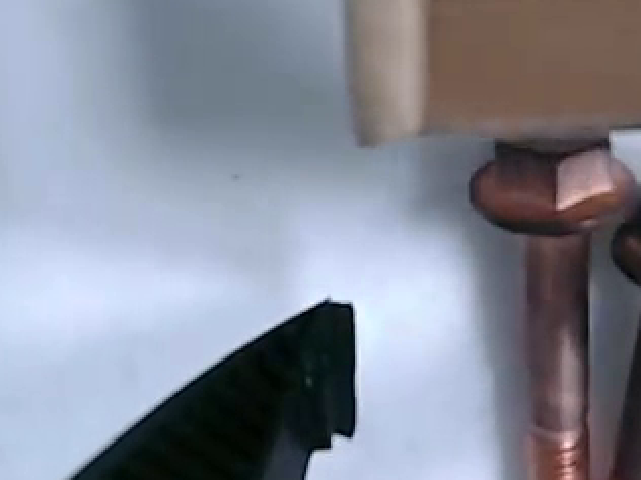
If I'm looking through this camera, how far away is the point at (528,331)?
A: 61 millimeters B: 129 millimeters C: 88 millimeters
=> B
Compute the depth of the point at (447,464) in camera coordinates.
A: 143 millimeters B: 290 millimeters
=> A
Who's farther from the camera here, the point at (315,468) or the point at (374,161)?
A: the point at (315,468) B: the point at (374,161)
=> A
What is the depth value of the point at (262,329)?
A: 135 millimeters B: 61 millimeters
=> A
Looking at this photo, what's the depth of the point at (378,233)?
A: 522 millimeters B: 257 millimeters C: 127 millimeters
=> C
dist the point at (374,161) to the point at (528,331)?
A: 17 millimeters B: 33 millimeters
=> B
How far is the point at (280,104) from where the picture was taken?
A: 449 millimeters B: 119 millimeters C: 231 millimeters
=> B
Please compute the straight-line distance between the point at (378,233) and the point at (262,329).
A: 23 millimeters B: 45 millimeters C: 169 millimeters D: 87 millimeters
=> A
